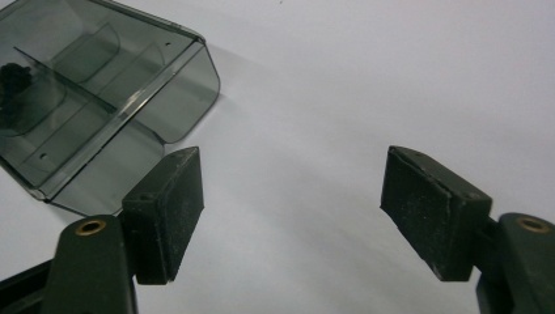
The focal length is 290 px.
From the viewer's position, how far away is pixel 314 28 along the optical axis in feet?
0.78

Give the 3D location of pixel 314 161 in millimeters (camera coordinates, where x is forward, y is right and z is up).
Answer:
(177, 23, -3)

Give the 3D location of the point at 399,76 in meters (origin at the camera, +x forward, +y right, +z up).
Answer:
(0.199, 0.086, 0.056)

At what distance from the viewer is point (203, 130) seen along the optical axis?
201mm

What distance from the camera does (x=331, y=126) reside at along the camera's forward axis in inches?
7.37

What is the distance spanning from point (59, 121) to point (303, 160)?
195mm

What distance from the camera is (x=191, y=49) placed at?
17.1 cm

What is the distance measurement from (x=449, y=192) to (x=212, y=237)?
5.03 inches

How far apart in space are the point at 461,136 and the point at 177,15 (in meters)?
0.27

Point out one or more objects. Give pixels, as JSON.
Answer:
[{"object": "box", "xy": [98, 98]}]

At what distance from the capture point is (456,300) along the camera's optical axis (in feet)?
0.43

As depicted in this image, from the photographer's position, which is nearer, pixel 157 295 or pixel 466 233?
pixel 466 233

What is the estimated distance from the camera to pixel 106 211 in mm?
167

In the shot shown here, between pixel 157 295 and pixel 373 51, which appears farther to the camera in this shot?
pixel 373 51

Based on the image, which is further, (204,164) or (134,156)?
(204,164)

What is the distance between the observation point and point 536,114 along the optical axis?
0.17m

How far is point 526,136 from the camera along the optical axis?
163 millimetres

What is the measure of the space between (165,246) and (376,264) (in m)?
0.11
